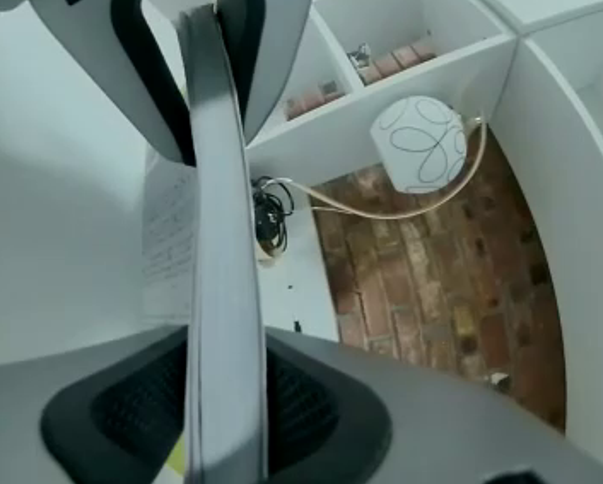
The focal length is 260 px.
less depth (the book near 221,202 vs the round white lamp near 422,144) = book
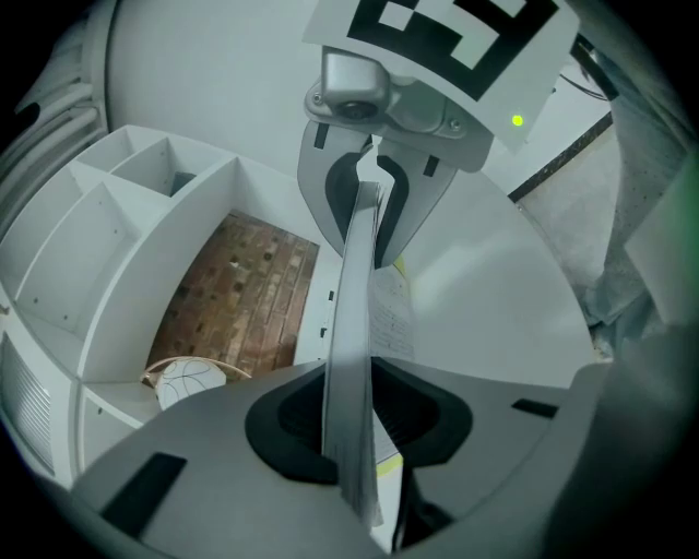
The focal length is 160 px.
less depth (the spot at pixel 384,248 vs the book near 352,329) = book near 352,329
